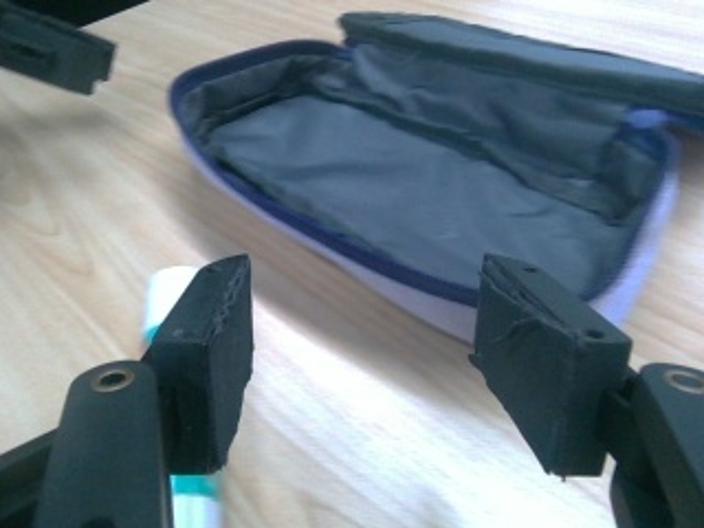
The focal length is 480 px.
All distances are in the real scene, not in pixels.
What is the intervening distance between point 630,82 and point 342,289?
14.2cm

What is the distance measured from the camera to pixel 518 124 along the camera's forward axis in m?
0.232

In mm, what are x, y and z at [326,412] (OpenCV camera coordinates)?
(-9, 50, 159)

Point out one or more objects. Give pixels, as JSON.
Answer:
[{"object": "stick", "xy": [168, 298]}]

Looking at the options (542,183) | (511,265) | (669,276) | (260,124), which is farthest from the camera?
(260,124)

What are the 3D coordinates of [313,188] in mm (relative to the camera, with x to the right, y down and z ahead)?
(-18, -35, 221)

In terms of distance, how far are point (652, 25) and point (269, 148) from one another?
0.937 ft

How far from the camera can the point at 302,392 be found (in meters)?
0.165

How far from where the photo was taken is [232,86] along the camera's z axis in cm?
25.3

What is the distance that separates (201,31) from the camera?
15.34 inches

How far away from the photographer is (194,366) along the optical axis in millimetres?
69

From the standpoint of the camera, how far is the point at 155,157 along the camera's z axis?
26.7 centimetres

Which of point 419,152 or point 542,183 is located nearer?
point 542,183

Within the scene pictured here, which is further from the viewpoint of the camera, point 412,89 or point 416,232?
point 412,89

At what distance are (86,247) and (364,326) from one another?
13.9 centimetres

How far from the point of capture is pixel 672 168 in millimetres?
170

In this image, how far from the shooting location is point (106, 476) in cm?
4.9

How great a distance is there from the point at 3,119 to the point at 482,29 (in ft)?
1.077
